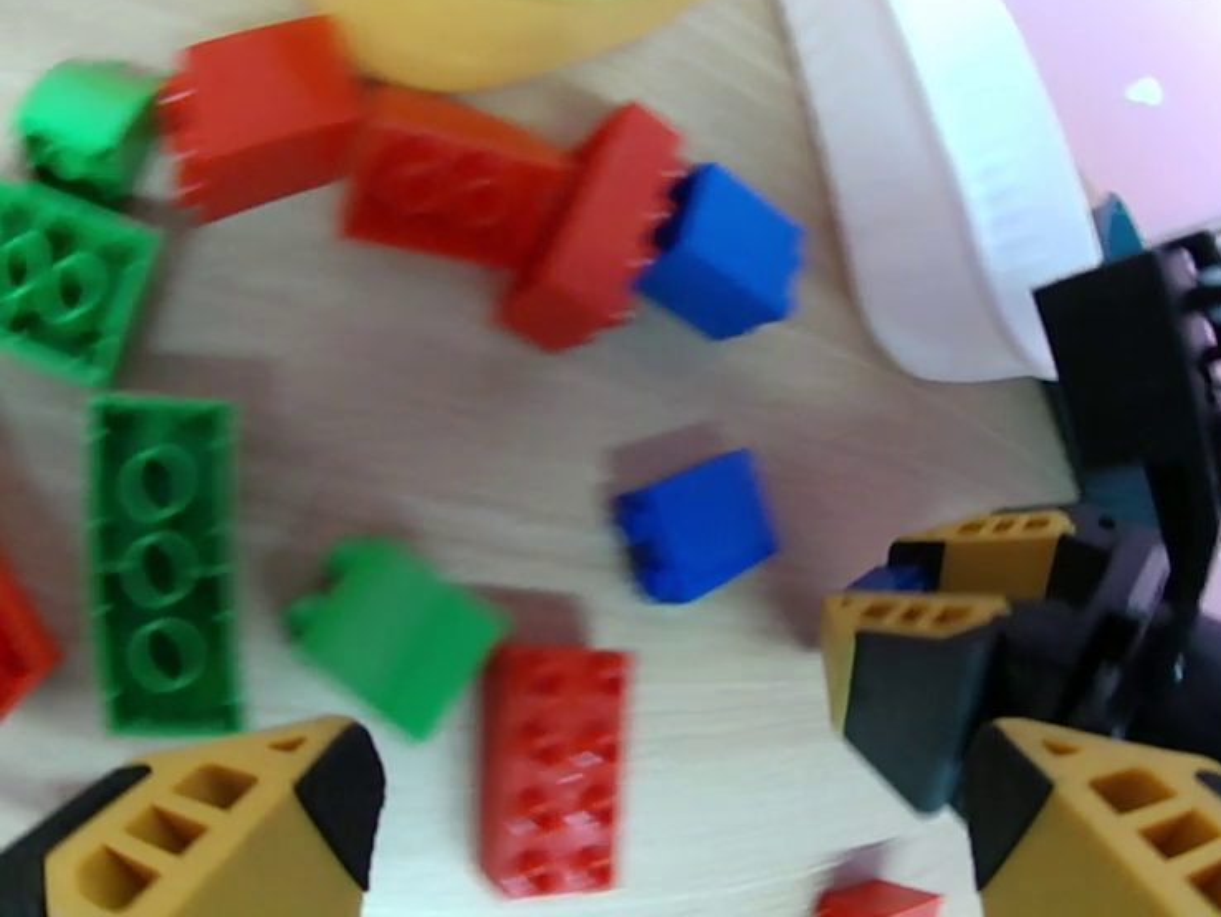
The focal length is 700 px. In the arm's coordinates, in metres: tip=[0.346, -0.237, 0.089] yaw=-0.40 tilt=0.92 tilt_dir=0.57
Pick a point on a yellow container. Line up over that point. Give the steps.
Yellow container: at (497, 27)
Spot straight below the gripper: (506, 707)
Offset right in the image ≈ -0.027 m
Offset up in the image ≈ 0.146 m
Image right, in the arm's axes = (cos(yaw), sin(yaw)) = (cos(-0.40), sin(-0.40)) = (0.921, -0.389)
Image up, in the arm's axes = (-sin(yaw), cos(yaw)) = (0.389, 0.921)
Move = offset right · image right + offset up · image up = -0.027 · (0.921, -0.389) + 0.146 · (0.389, 0.921) = (0.032, 0.145) m
Target = tip + move = (0.346, -0.237) + (0.032, 0.145) = (0.378, -0.092) m
Length of the move = √(0.032² + 0.145²) = 0.148 m
Lined up already (within 0.02 m)? 0.148 ≥ 0.02, so no
